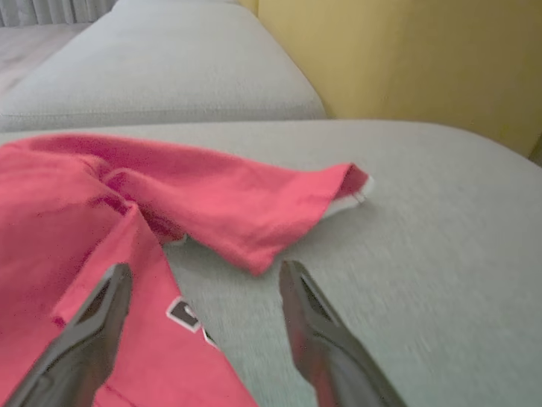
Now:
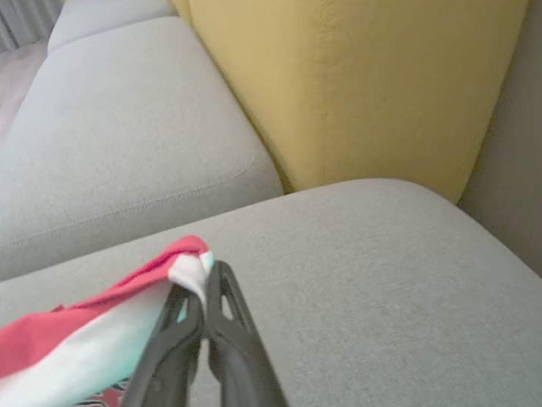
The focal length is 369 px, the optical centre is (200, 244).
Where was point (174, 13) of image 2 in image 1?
[241, 5]
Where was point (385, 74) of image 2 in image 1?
[468, 23]
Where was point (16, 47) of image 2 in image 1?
[74, 22]
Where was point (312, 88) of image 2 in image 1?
[392, 27]
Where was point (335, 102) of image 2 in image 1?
[413, 44]
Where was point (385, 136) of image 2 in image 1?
[451, 95]
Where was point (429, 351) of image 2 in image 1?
[510, 218]
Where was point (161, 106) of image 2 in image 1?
[224, 46]
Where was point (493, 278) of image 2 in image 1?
out of view
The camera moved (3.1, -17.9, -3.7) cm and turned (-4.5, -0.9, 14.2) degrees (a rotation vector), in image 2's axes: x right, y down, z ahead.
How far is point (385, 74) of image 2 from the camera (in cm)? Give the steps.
In image 1: (468, 23)
Lens distortion: too large to triangulate
Depth by eye ≈ 46.6 cm
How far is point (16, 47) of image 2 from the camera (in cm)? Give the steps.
In image 1: (74, 22)
Lens distortion: small
Without the rotation = (74, 22) rotated by (4.5, 0.9, -14.2) degrees = (18, 22)
Shift in y = 22 - 47 = -25 px
Pixels from centre = 22 - 244 = -222 px
Depth = (focal length · move down - pixels from centre · move ahead) / shift = (369 · (-17.9) - (-222) · (-3.7)) / (-25) = (-6605.1 - 821.4) / (-25) = -7426.5 / (-25) = 297.1 cm
